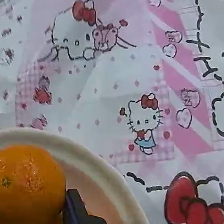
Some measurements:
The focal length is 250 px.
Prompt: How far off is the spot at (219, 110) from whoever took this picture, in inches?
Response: 6.2

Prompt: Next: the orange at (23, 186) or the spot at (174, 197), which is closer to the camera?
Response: orange at (23, 186)

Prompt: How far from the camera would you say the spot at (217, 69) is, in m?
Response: 0.169

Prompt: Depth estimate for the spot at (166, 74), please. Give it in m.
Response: 0.177

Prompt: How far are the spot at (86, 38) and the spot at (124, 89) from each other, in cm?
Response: 5.6

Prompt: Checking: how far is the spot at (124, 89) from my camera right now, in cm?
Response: 17.8

